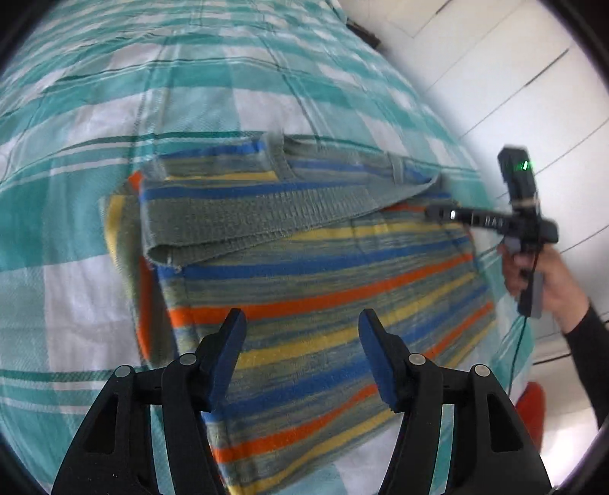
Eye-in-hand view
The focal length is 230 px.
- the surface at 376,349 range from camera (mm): 88
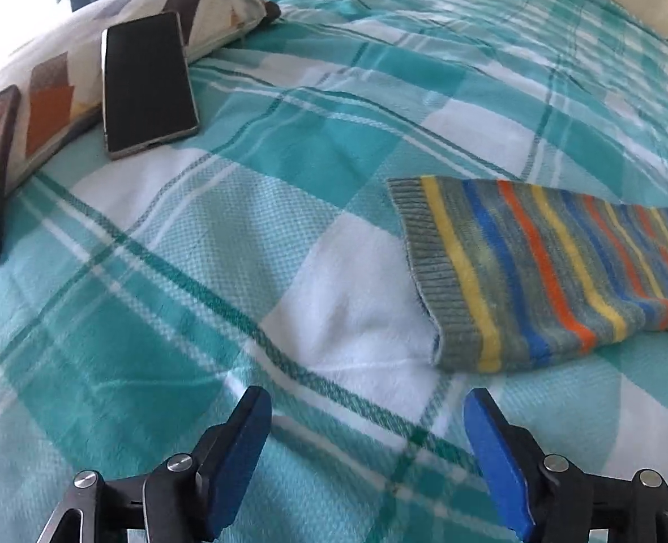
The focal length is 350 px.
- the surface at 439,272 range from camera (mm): 148
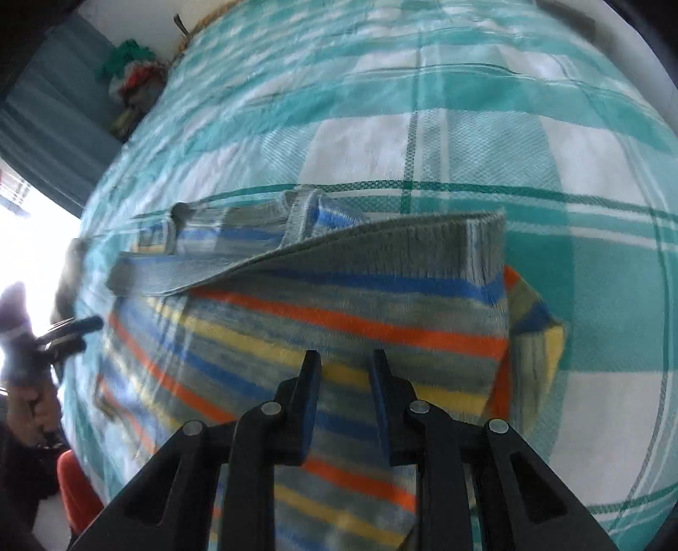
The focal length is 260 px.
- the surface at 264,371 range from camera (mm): 141
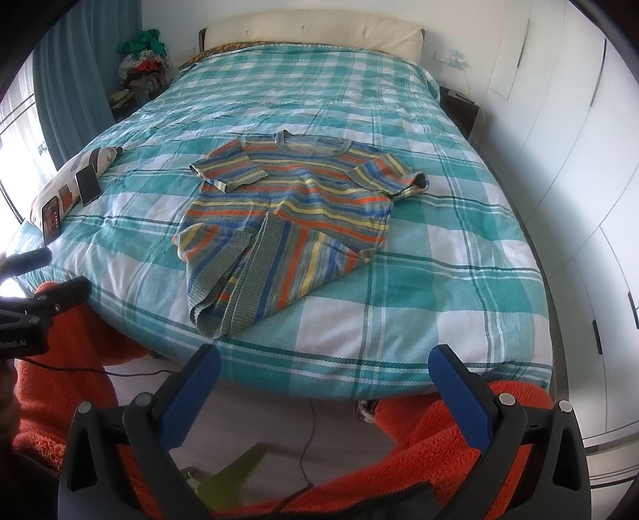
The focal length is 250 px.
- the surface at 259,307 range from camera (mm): 289
